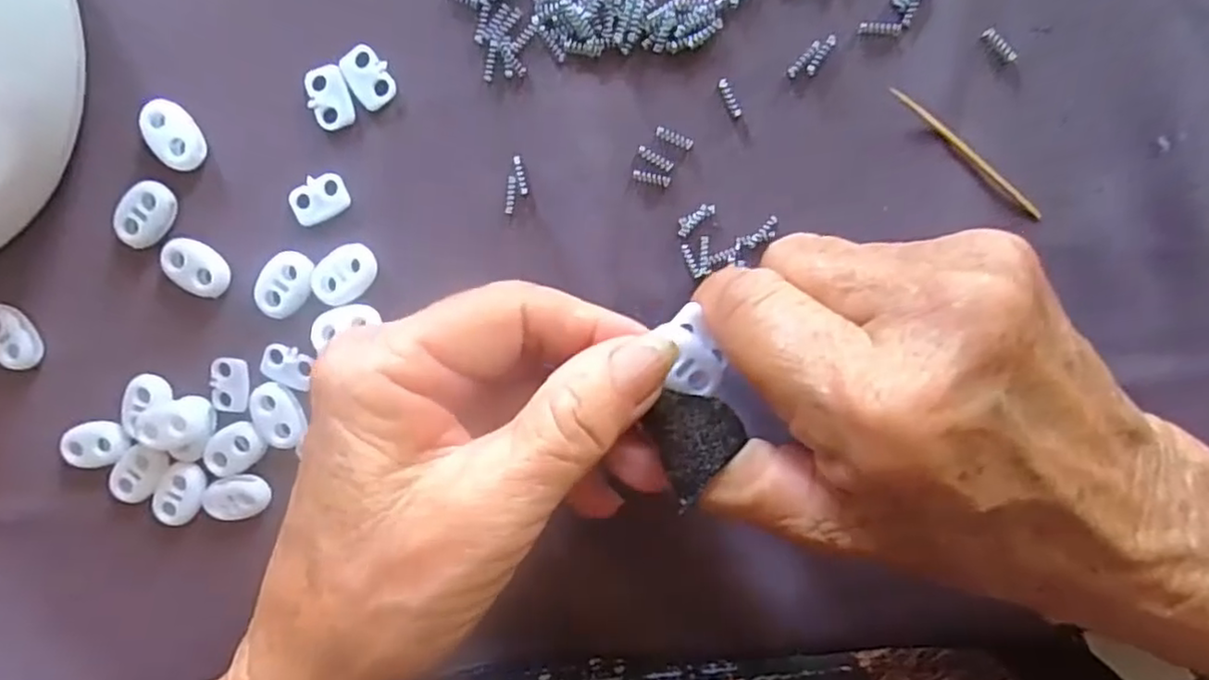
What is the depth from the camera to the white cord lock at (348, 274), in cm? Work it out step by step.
Edges: (317, 297), (372, 251)
Physical size parallel to the image plane ≈ 2.3 cm
Size in the image = √((372 − 317)² + (297 − 251)²) = 72 px
Focal length ≈ 660 px
Distance from the camera = focal length × physical size ÷ size in the image = 660 × 2.3 ÷ 72 = 21.1 cm
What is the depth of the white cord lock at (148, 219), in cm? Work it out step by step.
Edges: (145, 180), (145, 248)
Physical size parallel to the image plane ≈ 2.2 cm
Size in the image = 248 − 180 = 68 px
Distance from the camera = focal length × physical size ÷ size in the image = 660 × 2.2 ÷ 68 = 21.4 cm
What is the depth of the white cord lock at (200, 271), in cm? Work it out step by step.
Edges: (161, 249), (229, 284)
Physical size parallel to the image plane ≈ 2.5 cm
Size in the image = √((229 − 161)² + (284 − 249)²) = 76 px
Distance from the camera = focal length × physical size ÷ size in the image = 660 × 2.5 ÷ 76 = 21.7 cm
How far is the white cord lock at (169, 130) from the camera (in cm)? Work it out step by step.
Edges: (147, 102), (198, 168)
Physical size parallel to the image plane ≈ 2.6 cm
Size in the image = √((198 − 147)² + (168 − 102)²) = 83 px
Distance from the camera = focal length × physical size ÷ size in the image = 660 × 2.6 ÷ 83 = 20.7 cm
